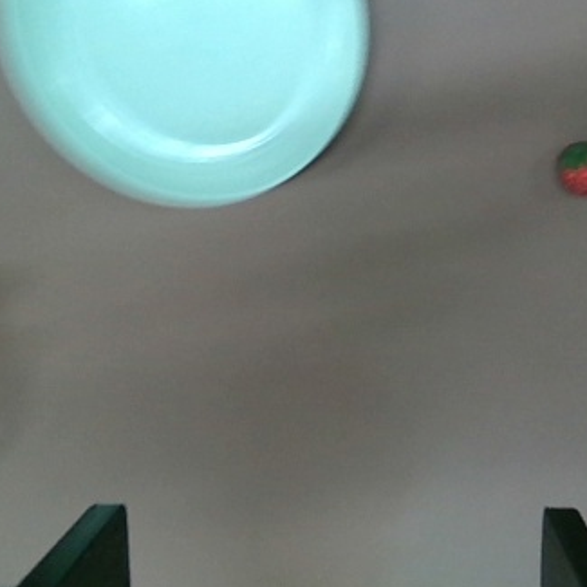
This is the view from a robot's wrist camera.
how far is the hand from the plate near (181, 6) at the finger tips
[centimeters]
Around 32.8cm, I'd say.
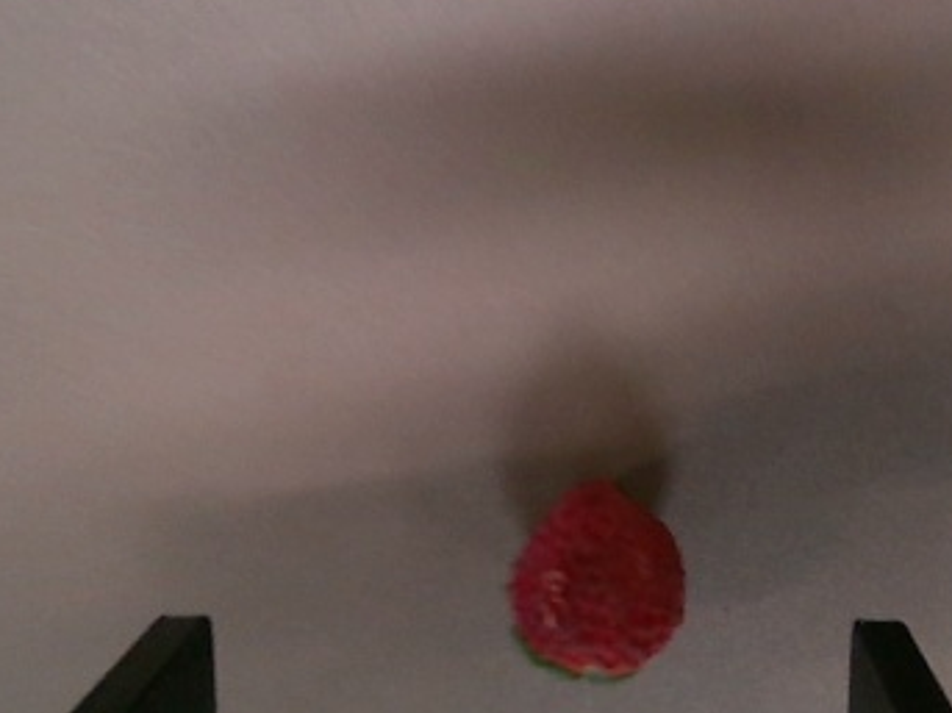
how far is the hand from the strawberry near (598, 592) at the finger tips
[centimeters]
Around 1.8cm, I'd say.
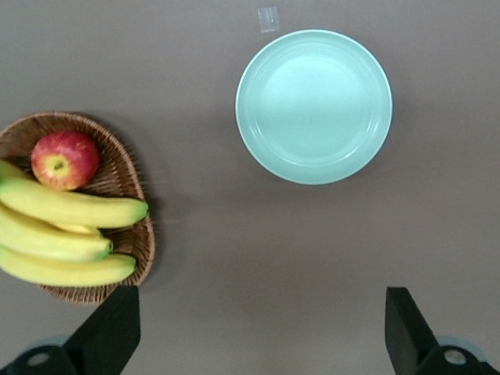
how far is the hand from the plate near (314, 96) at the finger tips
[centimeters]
Around 39.8cm, I'd say.
